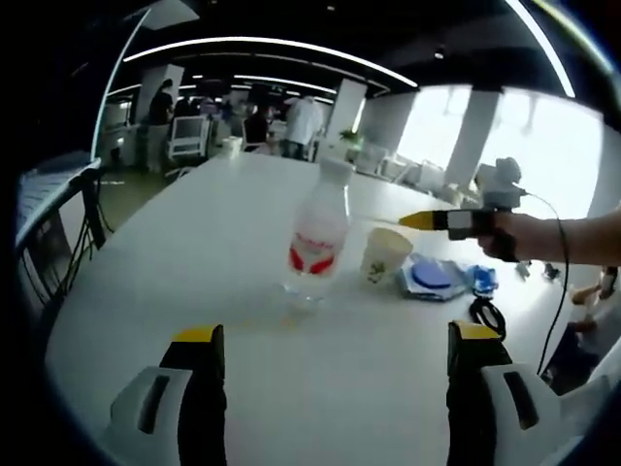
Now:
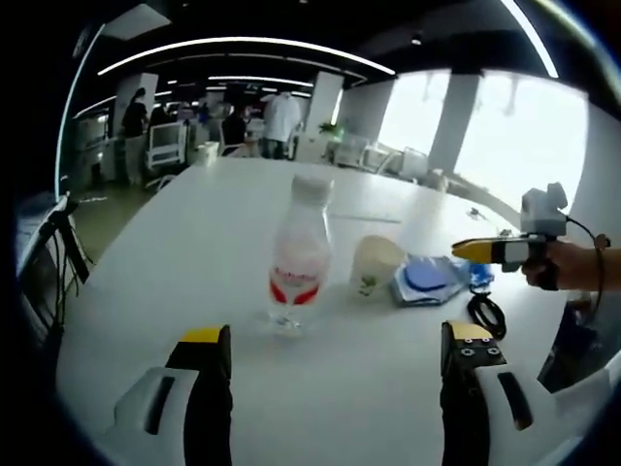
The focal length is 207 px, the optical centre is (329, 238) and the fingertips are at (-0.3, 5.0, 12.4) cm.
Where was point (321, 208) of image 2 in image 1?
[343, 187]
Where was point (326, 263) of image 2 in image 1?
[343, 236]
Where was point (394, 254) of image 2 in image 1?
[402, 244]
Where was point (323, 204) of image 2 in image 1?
[345, 184]
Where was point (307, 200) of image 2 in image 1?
[331, 179]
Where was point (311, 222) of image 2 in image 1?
[333, 198]
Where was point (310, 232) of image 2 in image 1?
[331, 207]
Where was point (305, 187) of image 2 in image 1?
[330, 166]
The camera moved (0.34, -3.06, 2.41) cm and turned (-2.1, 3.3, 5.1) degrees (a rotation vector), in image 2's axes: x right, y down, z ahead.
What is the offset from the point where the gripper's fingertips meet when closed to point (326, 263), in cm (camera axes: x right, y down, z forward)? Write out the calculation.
Match in image 1: (343, 236)
Lens distortion: small
Without the rotation = (343, 236) rotated by (2.1, -3.3, -5.1) degrees = (331, 228)
Shift in y = 228 - 263 = -35 px
Pixels from centre = 228 - 238 = -10 px
Depth = (focal length · move down - pixels from centre · move ahead) / shift = (207 · (-3.06) - (-10) · 2.41) / (-35) = (-633.42 - (-24.1)) / (-35) = -609.32 / (-35) = 17.4 cm
Right of the camera = (x - centre x) · depth / focal length = (326 - 329) · 17.4 / 207 = -0.3 cm
Down from the camera = (y - centre y) · depth / focal length = (263 - 238) · 17.4 / 207 = 2.1 cm
From the fingertips = (right, down, depth) - fingertips = (-0.3, 2.1, 17.4) - (-0.3, 5.0, 12.4) = (0.0, -2.9, 5.0) cm
Is that point where the fingertips would close? no
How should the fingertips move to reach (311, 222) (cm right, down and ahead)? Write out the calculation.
Match in image 1: (333, 198)
Lens distortion: small
Without the rotation = (333, 198) rotated by (2.1, -3.3, -5.1) degrees = (317, 190)
Shift in y = 190 - 222 = -32 px
Pixels from centre = 190 - 238 = -48 px
Depth = (focal length · move down - pixels from centre · move ahead) / shift = (207 · (-3.06) - (-48) · 2.41) / (-32) = (-633.42 - (-115.68)) / (-32) = -517.74 / (-32) = 16.2 cm
Right of the camera = (x - centre x) · depth / focal length = (311 - 329) · 16.2 / 207 = -1.4 cm
Down from the camera = (y - centre y) · depth / focal length = (222 - 238) · 16.2 / 207 = -1.3 cm
From the fingertips = (right, down, depth) - fingertips = (-1.4, -1.3, 16.2) - (-0.3, 5.0, 12.4) = (-1.1, -6.3, 3.8) cm
Is that point where the fingertips would close? no
